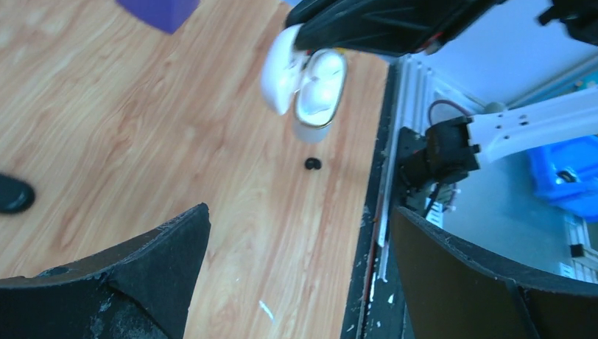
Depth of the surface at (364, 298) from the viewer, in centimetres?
It's roughly 47.0 centimetres from the lens.
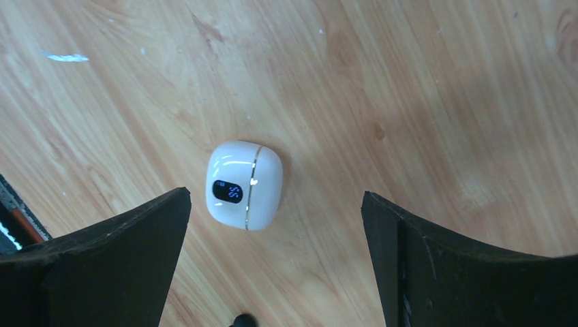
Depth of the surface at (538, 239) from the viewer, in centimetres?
It's roughly 16.9 centimetres from the lens.
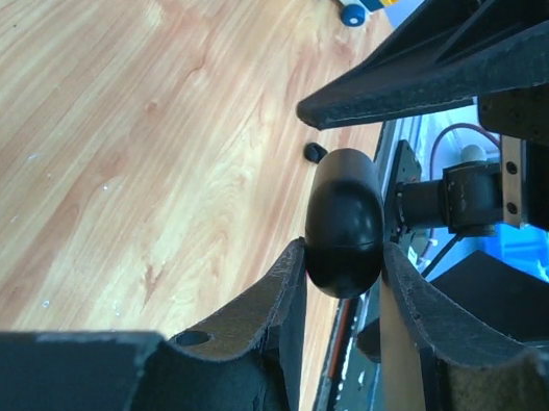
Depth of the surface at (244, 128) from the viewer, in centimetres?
It's roughly 37.4 centimetres from the lens.
